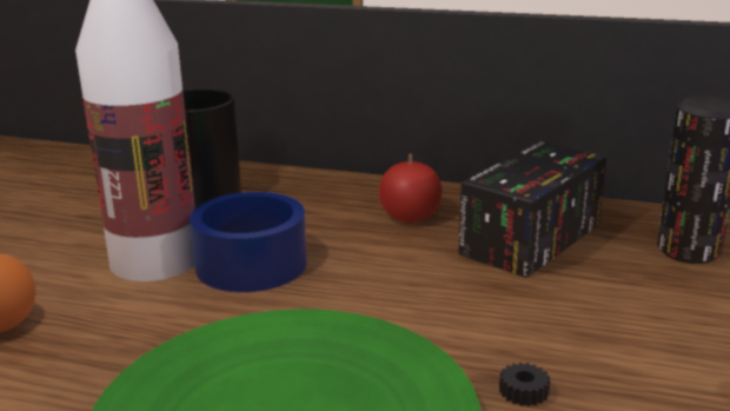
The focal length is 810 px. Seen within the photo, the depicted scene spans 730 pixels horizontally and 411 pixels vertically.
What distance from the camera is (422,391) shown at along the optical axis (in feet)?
1.67

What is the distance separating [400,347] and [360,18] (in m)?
0.40

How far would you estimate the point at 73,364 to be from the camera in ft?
1.84

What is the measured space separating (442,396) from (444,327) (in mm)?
100

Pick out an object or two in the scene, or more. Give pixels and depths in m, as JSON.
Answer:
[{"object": "bottle", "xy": [134, 112], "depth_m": 0.612}, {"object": "box", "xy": [530, 207], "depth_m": 0.638}, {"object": "gear", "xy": [524, 384], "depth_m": 0.511}]

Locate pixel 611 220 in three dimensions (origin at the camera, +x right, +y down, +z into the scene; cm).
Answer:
(23.4, 1.4, 76.4)

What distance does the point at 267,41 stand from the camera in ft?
2.85

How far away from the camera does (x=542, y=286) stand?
65.0 centimetres

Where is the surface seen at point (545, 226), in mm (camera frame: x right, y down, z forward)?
(149, 17, 665)

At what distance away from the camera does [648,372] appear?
21.28 inches

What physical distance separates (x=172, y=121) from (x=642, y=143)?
0.45m

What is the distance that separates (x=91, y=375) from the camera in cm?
54.8

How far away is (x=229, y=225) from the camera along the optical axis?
0.71m

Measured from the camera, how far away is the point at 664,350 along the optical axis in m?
0.56

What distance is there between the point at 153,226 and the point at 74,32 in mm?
398
